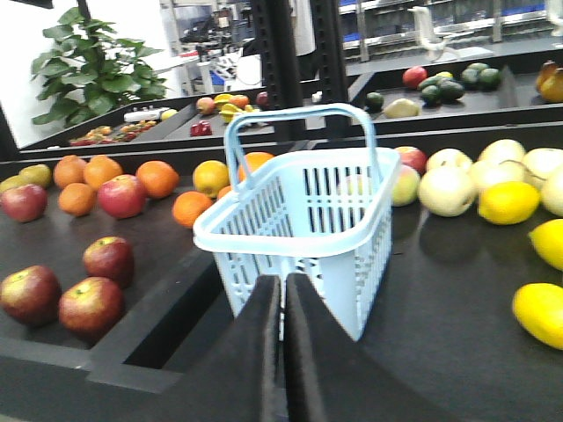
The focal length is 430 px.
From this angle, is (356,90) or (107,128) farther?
(107,128)

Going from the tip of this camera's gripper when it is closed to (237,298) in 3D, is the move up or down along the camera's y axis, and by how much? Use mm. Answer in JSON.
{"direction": "down", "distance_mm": 85}

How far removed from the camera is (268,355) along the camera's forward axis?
0.258 ft

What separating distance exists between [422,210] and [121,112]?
1.706 metres

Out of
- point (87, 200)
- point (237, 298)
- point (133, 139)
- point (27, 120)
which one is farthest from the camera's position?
point (27, 120)

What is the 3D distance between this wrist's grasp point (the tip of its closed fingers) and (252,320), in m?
0.031

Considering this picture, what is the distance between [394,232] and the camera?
708mm

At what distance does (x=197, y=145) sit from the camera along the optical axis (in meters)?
1.264

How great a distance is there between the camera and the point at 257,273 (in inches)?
18.42

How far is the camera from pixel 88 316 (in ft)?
1.759

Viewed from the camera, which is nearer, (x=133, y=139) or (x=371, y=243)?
(x=371, y=243)

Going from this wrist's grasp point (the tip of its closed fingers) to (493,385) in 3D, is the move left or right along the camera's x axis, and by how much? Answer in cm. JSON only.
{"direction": "right", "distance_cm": 20.0}

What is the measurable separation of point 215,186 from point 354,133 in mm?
369

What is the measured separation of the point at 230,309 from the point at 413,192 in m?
0.389

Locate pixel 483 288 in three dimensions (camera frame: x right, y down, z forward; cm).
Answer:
(25.1, 11.2, 54.0)

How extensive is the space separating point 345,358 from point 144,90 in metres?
3.087

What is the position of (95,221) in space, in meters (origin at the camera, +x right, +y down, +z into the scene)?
(-0.416, 0.052, 0.992)

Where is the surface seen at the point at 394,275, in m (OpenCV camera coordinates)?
(0.157, 0.106, 0.598)

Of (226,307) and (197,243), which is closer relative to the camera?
(197,243)

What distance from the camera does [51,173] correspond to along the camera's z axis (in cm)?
132.2

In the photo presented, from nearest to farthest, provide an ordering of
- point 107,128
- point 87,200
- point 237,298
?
1. point 237,298
2. point 87,200
3. point 107,128

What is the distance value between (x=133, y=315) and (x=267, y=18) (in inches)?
28.35

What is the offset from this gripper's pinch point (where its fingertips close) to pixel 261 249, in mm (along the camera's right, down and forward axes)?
(-18, 20, 307)

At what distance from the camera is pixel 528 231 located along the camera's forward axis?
638 mm

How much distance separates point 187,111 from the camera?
75.22 inches

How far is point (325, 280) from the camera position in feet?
1.413

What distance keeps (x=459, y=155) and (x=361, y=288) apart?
1.412 ft
